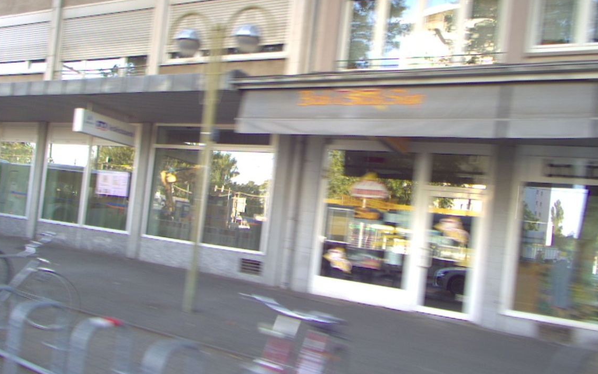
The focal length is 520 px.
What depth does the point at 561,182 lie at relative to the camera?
27.5 feet

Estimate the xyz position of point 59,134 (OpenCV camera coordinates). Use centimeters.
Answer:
(-629, -134, 1342)

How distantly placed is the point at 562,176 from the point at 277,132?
4.46m

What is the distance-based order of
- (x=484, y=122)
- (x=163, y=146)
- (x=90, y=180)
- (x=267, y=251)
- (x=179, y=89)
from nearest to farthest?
1. (x=484, y=122)
2. (x=179, y=89)
3. (x=267, y=251)
4. (x=163, y=146)
5. (x=90, y=180)

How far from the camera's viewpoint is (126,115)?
37.5ft

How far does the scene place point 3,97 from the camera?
11.0m

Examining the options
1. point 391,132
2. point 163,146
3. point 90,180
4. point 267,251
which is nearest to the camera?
point 391,132

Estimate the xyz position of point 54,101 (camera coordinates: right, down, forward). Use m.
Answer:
(-5.16, -1.74, 10.82)

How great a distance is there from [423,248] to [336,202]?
331 centimetres

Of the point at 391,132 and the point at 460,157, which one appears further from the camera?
the point at 460,157

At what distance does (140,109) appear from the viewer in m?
10.7

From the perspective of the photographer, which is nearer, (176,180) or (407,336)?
(407,336)

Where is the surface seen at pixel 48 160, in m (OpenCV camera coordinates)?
(-6.73, -0.70, 13.68)

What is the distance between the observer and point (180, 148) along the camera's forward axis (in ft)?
38.3

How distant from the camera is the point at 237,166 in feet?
38.0

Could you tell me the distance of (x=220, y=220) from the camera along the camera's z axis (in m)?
11.6

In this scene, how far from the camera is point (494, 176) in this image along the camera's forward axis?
871 cm

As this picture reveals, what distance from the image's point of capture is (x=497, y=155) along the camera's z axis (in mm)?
8735

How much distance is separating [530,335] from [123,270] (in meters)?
7.49

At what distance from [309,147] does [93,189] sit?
21.0 ft

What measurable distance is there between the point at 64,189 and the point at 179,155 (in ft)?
12.6

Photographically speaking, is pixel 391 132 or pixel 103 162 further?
pixel 103 162

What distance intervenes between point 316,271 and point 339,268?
491 mm
